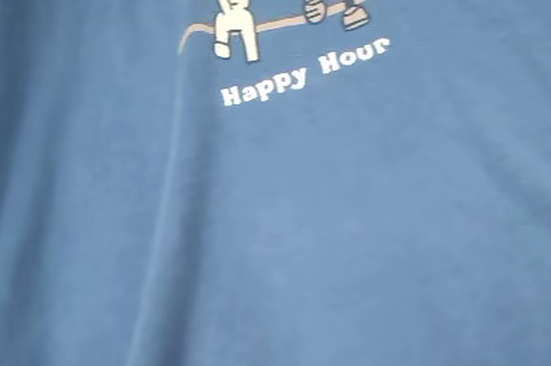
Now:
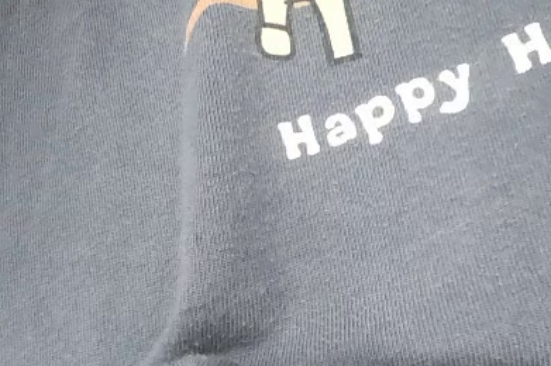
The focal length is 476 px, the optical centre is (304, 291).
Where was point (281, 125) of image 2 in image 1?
[222, 90]
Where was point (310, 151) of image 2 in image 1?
[235, 102]
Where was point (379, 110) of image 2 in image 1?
[266, 86]
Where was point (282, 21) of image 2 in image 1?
[225, 41]
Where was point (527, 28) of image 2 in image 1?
[329, 54]
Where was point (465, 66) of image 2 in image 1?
[303, 69]
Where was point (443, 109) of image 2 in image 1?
[292, 87]
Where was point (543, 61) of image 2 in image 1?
[334, 69]
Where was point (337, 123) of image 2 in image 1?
[248, 90]
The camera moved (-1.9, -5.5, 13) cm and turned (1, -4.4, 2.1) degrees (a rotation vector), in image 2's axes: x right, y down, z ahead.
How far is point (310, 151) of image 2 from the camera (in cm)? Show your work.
Match in image 1: (235, 102)
Lens distortion: small
Corrected for the turn = (235, 102) rotated by (-1, 4.4, -2.1) degrees = (266, 115)
Parallax in x = 266 - 310 = -44 px
Pixels from centre = 266 - 304 = -38 px
Depth = (focal length * move right - pixels from centre * move ahead) / parallax = (476 * (-1.9) - (-38) * 13) / (-44) = (-904.4 - (-494)) / (-44) = -410.4 / (-44) = 9.3 cm
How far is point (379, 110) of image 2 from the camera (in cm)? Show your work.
Match in image 1: (266, 86)
Lens distortion: small
Corrected for the turn = (266, 86) rotated by (-1, 4.4, -2.1) degrees = (296, 97)
Parallax in x = 296 - 379 = -83 px
Pixels from centre = 296 - 304 = -8 px
Depth = (focal length * move right - pixels from centre * move ahead) / parallax = (476 * (-1.9) - (-8) * 13) / (-83) = (-904.4 - (-104)) / (-83) = -800.4 / (-83) = 9.6 cm
